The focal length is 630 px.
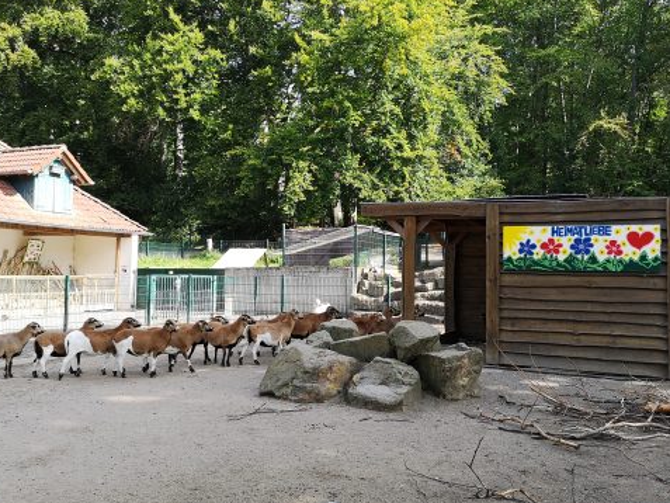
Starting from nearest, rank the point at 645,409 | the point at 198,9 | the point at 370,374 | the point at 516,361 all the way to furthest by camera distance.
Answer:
the point at 645,409, the point at 370,374, the point at 516,361, the point at 198,9

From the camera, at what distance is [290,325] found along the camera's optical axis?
11.3 m

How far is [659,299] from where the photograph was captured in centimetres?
888

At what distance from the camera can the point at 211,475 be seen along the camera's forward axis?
502 centimetres

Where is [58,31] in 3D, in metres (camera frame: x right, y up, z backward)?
(-15.18, 12.08, -34.74)

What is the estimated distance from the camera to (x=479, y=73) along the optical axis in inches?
1271

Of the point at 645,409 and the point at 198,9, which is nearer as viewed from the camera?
the point at 645,409

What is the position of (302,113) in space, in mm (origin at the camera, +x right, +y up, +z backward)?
(-1506, 6482, -29267)

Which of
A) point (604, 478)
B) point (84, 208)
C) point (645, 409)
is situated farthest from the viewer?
point (84, 208)

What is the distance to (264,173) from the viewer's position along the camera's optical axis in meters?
29.9

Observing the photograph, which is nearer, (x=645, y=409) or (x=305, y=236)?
(x=645, y=409)

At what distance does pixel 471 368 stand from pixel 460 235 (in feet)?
16.4

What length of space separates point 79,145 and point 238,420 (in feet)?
111

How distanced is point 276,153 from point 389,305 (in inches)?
582

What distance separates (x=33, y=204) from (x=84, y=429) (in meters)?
16.2

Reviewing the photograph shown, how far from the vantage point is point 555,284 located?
957 cm

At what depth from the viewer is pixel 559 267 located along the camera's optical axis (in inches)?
375

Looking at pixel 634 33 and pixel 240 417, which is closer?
pixel 240 417

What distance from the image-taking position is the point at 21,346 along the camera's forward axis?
960cm

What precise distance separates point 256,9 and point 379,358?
2967cm

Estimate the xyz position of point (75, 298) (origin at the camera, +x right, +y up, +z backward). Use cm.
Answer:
(-672, -122, -1647)

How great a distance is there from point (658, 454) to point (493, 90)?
2933 centimetres

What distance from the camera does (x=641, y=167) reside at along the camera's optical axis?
112 ft
